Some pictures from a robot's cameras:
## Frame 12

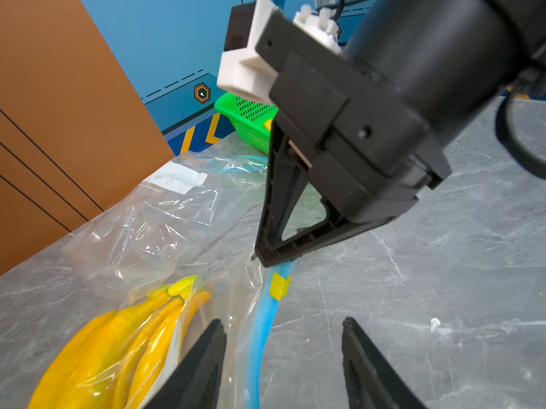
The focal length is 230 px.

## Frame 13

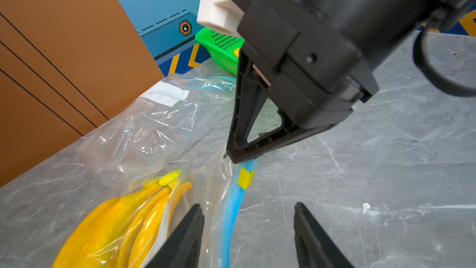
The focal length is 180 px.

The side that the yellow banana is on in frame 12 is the left.
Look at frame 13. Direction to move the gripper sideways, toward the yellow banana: left.
